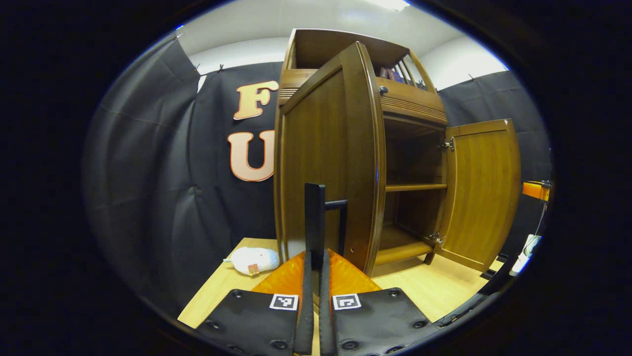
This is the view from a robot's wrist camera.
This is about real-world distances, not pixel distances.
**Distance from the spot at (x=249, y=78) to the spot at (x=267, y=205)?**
90.4cm.

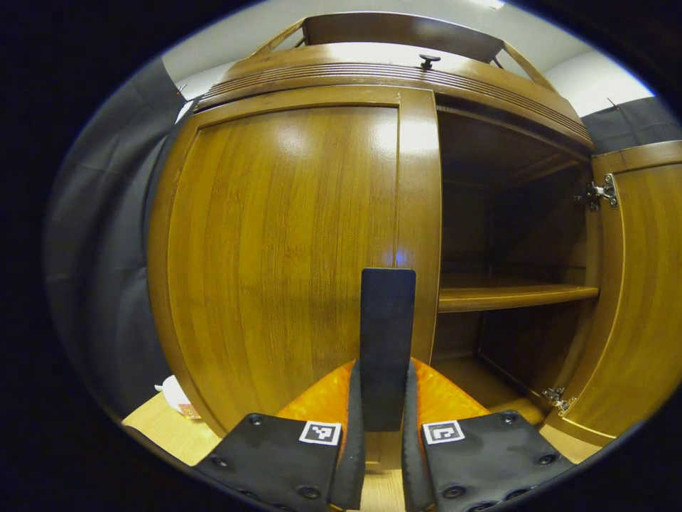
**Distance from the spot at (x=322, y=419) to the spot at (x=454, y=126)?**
31.2cm.

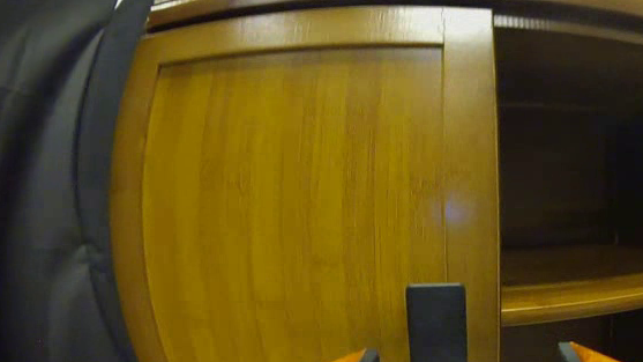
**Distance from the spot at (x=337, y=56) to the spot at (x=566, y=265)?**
31.0cm.

